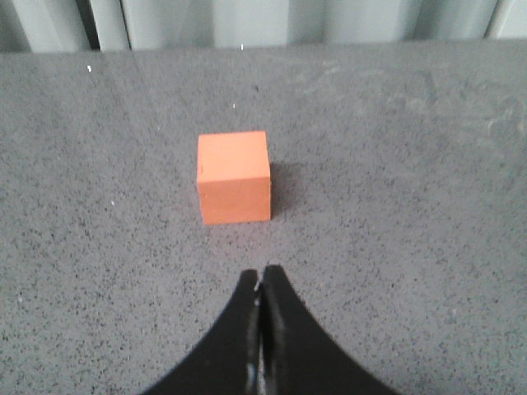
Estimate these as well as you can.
The axial distance from the jaws to the orange block at pixel (233, 160) is 23.1cm.
For alignment with the orange block at pixel (233, 160), the direction of travel is left.
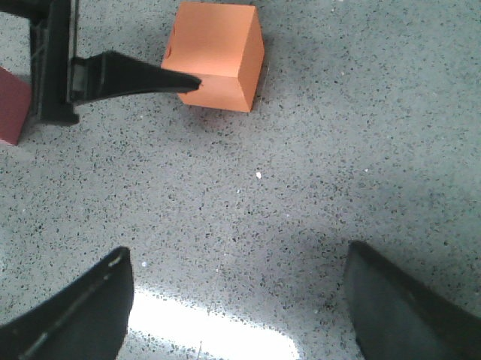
The axial distance from the jaws to the pink block at pixel (16, 91) is 24.6cm.
For alignment with the orange block at pixel (216, 44), the direction of travel is left.
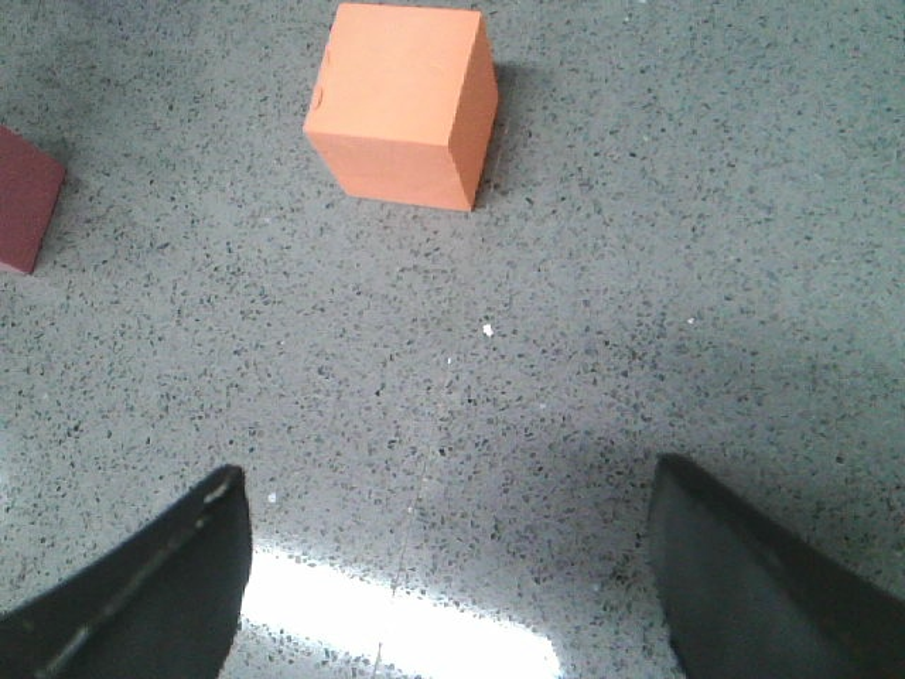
The axial distance from the jaws to the orange block at pixel (403, 102) is 18.6cm.
For alignment with the bright glare strip at pixel (431, 640), the direction of travel is left.
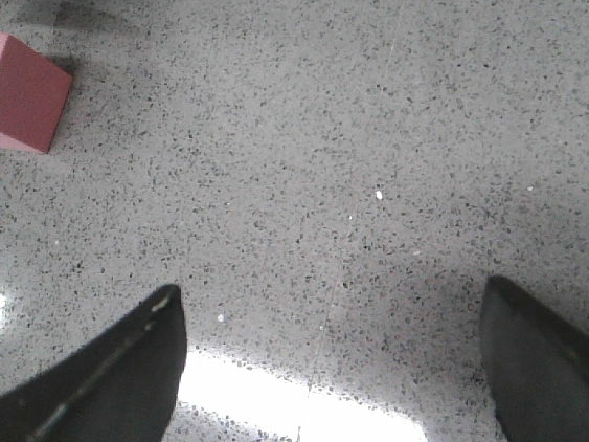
The axial distance from the jaws to the pink block at pixel (34, 85) is 23.9cm.
For alignment with the pink block at pixel (34, 85), the direction of travel is left.
